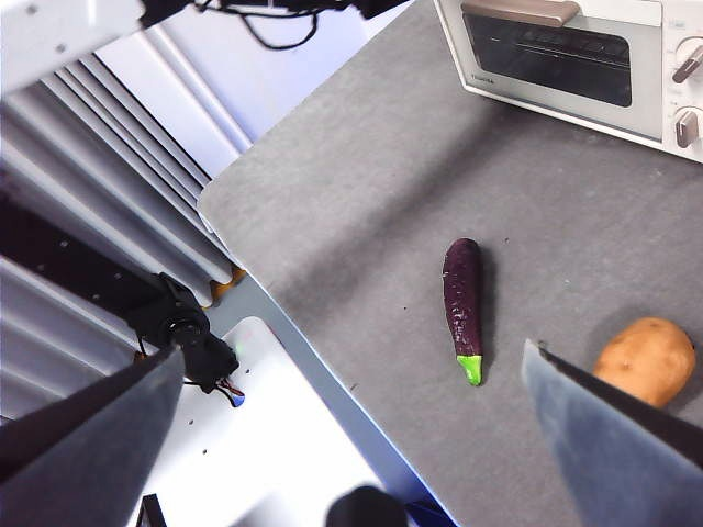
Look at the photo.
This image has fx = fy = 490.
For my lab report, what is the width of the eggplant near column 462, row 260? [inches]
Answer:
1.4
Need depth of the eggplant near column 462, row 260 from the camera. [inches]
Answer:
21.4
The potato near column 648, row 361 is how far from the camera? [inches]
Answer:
15.4
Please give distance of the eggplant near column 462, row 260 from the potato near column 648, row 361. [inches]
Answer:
8.1
